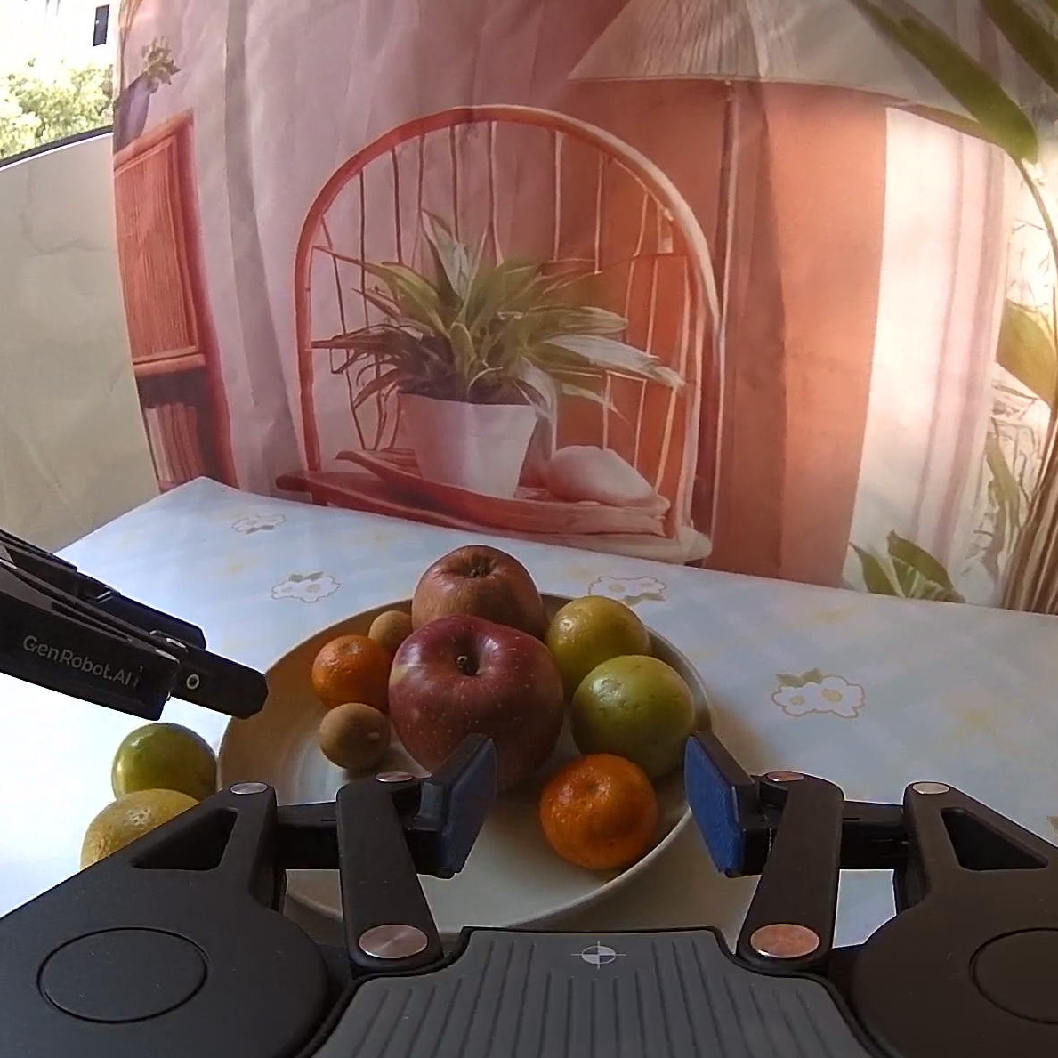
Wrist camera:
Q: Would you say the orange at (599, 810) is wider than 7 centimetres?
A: no
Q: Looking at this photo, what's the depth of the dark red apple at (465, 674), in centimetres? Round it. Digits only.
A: 22
